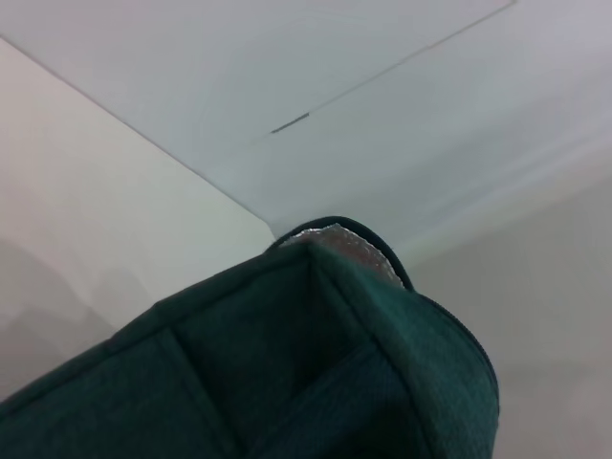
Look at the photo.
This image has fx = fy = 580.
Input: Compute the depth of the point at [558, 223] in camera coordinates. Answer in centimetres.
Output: 147.3 cm
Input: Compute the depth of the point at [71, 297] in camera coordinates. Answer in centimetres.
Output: 34.1 cm
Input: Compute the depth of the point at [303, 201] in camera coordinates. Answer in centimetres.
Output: 85.6 cm
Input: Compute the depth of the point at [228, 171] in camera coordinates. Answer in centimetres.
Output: 68.7 cm
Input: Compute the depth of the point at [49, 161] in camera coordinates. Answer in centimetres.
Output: 38.0 cm
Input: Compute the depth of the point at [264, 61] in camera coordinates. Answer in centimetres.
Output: 51.6 cm
